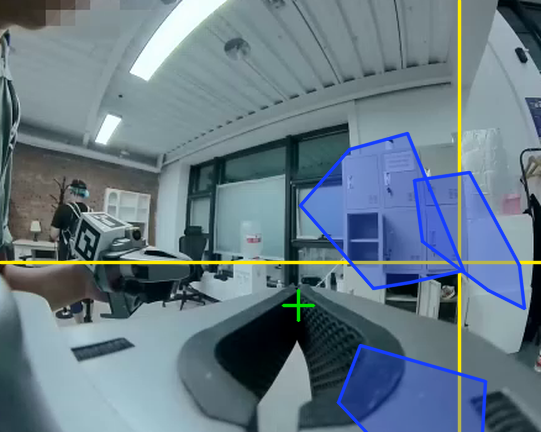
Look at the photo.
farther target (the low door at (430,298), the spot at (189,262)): The low door at (430,298)
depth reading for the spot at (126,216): 362.1cm
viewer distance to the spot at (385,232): 117.4cm
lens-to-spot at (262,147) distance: 289.1cm
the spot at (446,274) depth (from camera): 100.4cm
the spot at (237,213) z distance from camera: 312.7cm
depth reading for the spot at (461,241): 85.6cm
